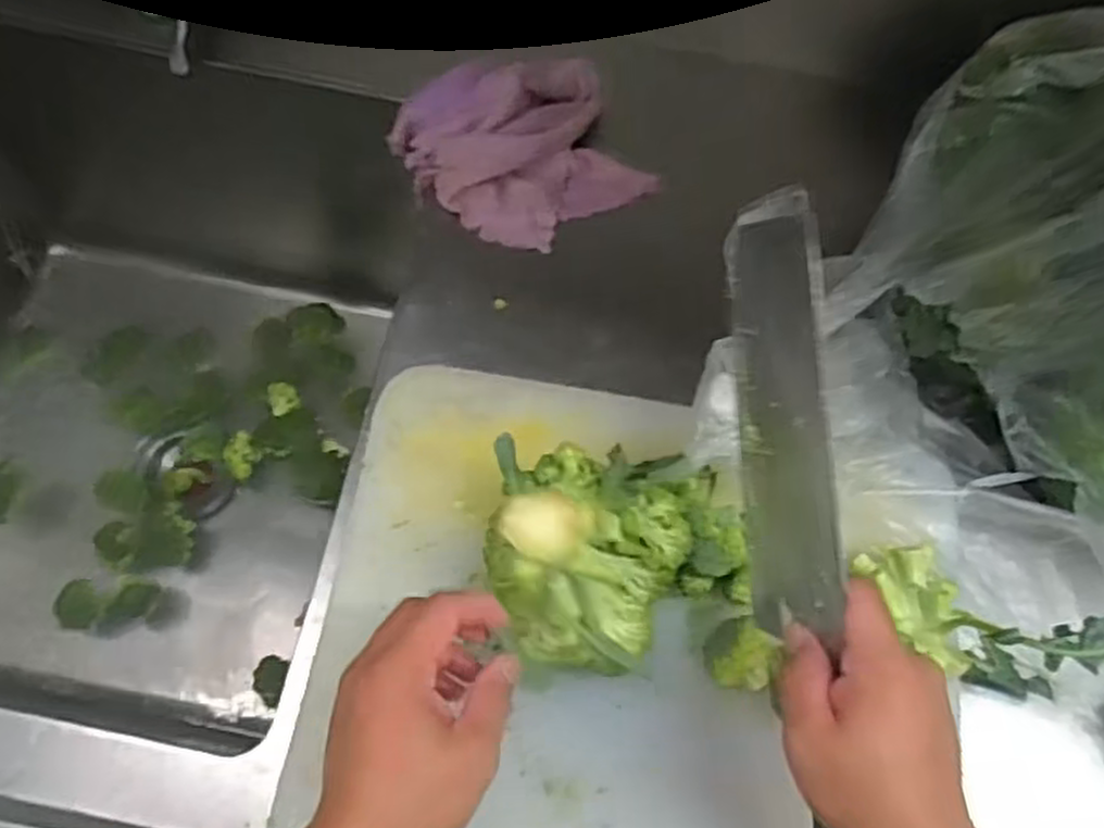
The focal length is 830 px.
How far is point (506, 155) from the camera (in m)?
0.61
